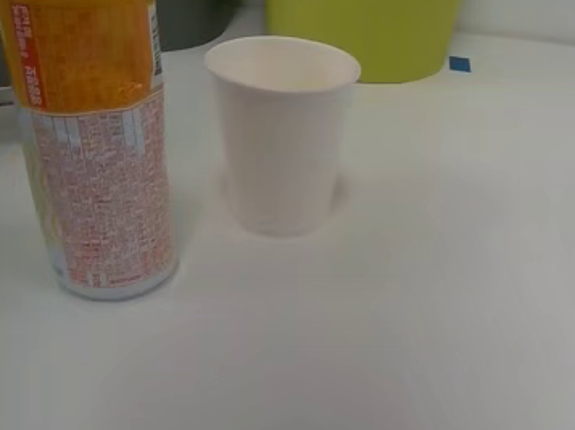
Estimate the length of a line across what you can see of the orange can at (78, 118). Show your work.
Real size ~ 5.0 cm
Edge pixels: (20, 125), (163, 110)
Apparent size = sqrt((163 - 20)**2 + (125 - 110)**2) = 144 px
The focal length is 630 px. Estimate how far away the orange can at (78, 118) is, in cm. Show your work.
Depth = focal length * real size / apparent size = 630 * 5.0 / 144 = 21.9 cm
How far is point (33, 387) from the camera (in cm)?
23.2
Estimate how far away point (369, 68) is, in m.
0.502
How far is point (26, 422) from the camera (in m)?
0.219
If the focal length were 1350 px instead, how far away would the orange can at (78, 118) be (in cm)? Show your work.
Depth = focal length * real size / apparent size = 1350 * 5.0 / 144 = 46.9 cm
